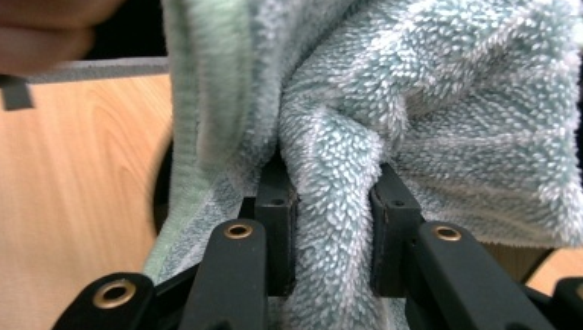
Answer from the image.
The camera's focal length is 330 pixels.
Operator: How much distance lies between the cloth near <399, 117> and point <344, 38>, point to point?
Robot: around 25 mm
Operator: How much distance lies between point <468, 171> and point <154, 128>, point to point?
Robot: around 298 mm
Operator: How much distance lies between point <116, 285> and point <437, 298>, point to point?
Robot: around 59 mm
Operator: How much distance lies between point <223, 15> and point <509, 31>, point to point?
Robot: around 67 mm
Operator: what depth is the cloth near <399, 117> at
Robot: around 86 mm
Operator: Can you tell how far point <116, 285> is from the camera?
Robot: around 61 mm
